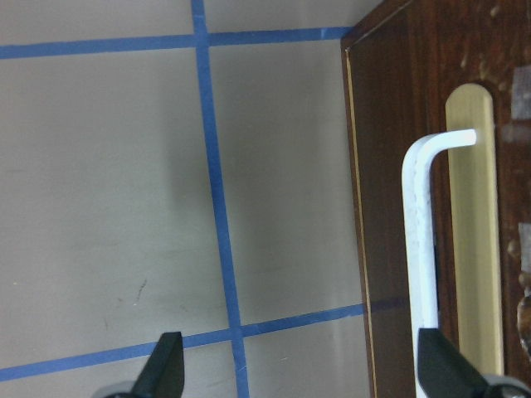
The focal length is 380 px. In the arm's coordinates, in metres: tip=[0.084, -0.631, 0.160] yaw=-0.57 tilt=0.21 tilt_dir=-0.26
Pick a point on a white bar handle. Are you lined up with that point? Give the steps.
White bar handle: pixel (420, 249)
Where the gripper would land: (244, 259)
Error right in the picture ≈ 0.064 m
Error up in the picture ≈ 0.032 m
Picture right, in the arm's axes = (cos(yaw), sin(yaw)) = (cos(-0.57), sin(-0.57)) = (0.842, -0.540)
Picture up, in the arm's axes = (-sin(yaw), cos(yaw)) = (0.540, 0.842)
Move = error right × picture right + error up × picture up = 0.064 × (0.842, -0.540) + 0.032 × (0.540, 0.842) = (0.071, -0.008) m
Target = tip + move = (0.084, -0.631) + (0.071, -0.008) = (0.155, -0.639) m
Length of the move = √(0.071² + (-0.008)²) = 0.071 m
Lined up (within 0.02 m)? 0.071 ≥ 0.02, so no
